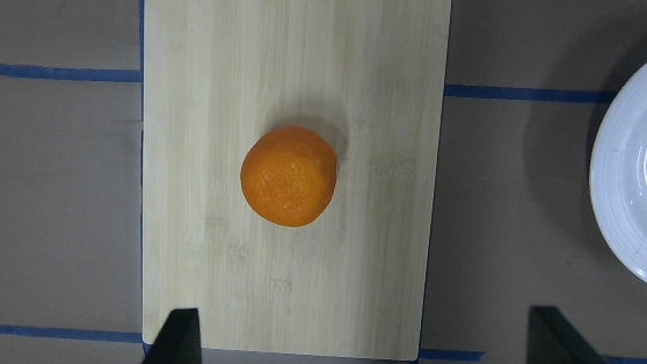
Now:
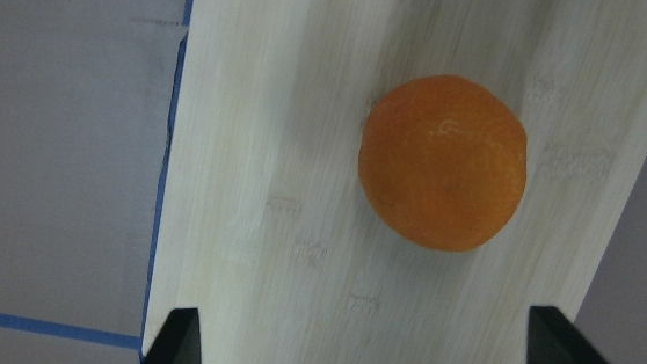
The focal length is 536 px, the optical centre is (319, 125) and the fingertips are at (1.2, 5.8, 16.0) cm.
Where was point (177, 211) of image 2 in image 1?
[152, 237]
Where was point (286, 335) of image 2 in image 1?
[234, 314]
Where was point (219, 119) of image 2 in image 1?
[169, 174]
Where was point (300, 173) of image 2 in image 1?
[223, 200]
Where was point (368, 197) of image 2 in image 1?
[249, 204]
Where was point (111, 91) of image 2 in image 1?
[104, 166]
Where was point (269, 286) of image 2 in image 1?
[217, 280]
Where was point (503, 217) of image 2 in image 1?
[316, 198]
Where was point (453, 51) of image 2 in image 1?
[299, 112]
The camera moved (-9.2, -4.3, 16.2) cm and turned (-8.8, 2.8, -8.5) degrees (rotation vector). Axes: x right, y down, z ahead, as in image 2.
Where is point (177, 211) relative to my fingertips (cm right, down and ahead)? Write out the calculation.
Same point in image 1: (152, 237)
Lens distortion: small
Without the rotation = (152, 237) rotated by (8.8, -2.8, 8.5) degrees = (117, 127)
Parallax in y = 127 - 211 = -84 px
Pixels from centre = 127 - 125 = 2 px
Depth = (focal length · move down - pixels from centre · move ahead) / parallax = (536 · (-4.3) - 2 · 16.2) / (-84) = (-2304.8 - 32.4) / (-84) = -2337.2 / (-84) = 27.8 cm
Right of the camera = (x - centre x) · depth / focal length = (177 - 319) · 27.8 / 536 = -7.4 cm
Down from the camera = (y - centre y) · depth / focal length = (211 - 125) · 27.8 / 536 = 4.5 cm
Offset = (right, down, depth) - fingertips = (-7.4, 4.5, 27.8) - (1.2, 5.8, 16.0) = (-8.6, -1.3, 11.8) cm
If I closed now, would that point be between the fingertips? no
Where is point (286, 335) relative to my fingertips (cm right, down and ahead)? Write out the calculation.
Same point in image 1: (234, 314)
Lens distortion: small
Without the rotation = (234, 314) rotated by (8.8, -2.8, 8.5) degrees = (190, 211)
Parallax in y = 211 - 335 = -124 px
Pixels from centre = 211 - 125 = 86 px
Depth = (focal length · move down - pixels from centre · move ahead) / parallax = (536 · (-4.3) - 86 · 16.2) / (-124) = (-2304.8 - 1393.2) / (-124) = -3698 / (-124) = 29.8 cm
Right of the camera = (x - centre x) · depth / focal length = (286 - 319) · 29.8 / 536 = -1.8 cm
Down from the camera = (y - centre y) · depth / focal length = (335 - 125) · 29.8 / 536 = 11.7 cm
Offset = (right, down, depth) - fingertips = (-1.8, 11.7, 29.8) - (1.2, 5.8, 16.0) = (-3.0, 5.9, 13.8) cm
If I closed now, would that point be between the fingertips? no
